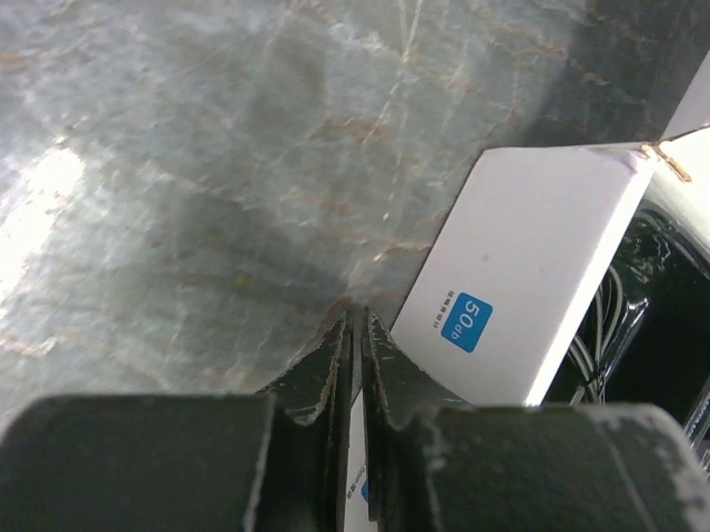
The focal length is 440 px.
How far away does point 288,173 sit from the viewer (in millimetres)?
133

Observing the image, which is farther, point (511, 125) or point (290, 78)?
point (511, 125)

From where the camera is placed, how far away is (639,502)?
3.0 cm

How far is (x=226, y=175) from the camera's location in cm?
12.6

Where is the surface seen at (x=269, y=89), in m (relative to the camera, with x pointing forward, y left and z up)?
(0.125, 0.027, 0.052)

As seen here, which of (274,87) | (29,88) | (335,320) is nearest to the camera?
(29,88)

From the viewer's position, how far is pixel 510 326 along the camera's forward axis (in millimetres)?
118

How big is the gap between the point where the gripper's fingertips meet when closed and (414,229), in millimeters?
39

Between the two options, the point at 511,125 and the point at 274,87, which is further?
the point at 511,125

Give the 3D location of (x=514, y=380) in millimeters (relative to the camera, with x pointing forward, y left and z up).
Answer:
(112, -40, -29)

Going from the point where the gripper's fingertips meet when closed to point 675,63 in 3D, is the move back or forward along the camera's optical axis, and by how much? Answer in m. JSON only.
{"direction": "forward", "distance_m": 0.043}

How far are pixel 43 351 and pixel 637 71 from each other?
0.240 metres

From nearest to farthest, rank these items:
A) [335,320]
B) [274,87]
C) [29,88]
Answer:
1. [29,88]
2. [274,87]
3. [335,320]

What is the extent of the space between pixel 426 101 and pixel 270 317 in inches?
3.50

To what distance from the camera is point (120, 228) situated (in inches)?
4.61

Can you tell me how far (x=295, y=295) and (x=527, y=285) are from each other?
2.80 inches

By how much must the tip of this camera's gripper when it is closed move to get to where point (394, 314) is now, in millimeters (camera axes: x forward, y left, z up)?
(11, -14, 1)

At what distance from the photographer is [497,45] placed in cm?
15.3

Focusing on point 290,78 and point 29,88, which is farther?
point 290,78

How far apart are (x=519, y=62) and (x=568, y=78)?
1.01 inches

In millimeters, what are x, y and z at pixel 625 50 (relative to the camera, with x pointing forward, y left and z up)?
(178, -109, 90)

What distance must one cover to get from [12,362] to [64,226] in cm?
3.9

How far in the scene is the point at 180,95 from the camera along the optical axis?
0.116 m

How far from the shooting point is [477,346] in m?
0.125

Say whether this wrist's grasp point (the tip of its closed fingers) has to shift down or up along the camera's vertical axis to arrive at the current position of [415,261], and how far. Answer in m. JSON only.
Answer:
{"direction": "up", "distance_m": 0.021}

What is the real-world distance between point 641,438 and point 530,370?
0.080 m

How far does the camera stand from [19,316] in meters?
0.112
